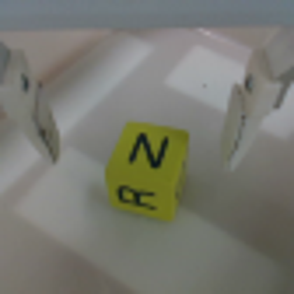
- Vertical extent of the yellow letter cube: 3.6 centimetres.
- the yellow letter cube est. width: 3.5 centimetres.
